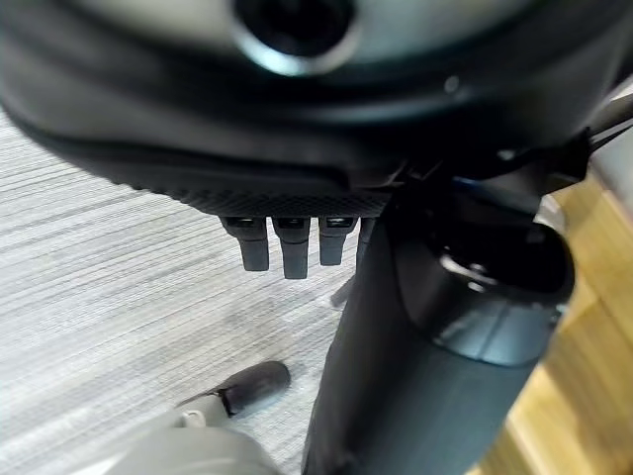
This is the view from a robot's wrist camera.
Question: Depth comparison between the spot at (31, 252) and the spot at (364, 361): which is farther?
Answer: the spot at (31, 252)

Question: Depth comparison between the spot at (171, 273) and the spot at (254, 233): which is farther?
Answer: the spot at (171, 273)

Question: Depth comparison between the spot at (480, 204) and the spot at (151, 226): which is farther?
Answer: the spot at (151, 226)

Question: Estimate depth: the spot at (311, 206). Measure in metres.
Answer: approx. 0.080 m

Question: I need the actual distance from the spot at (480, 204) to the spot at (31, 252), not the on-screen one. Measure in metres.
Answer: approx. 0.683 m

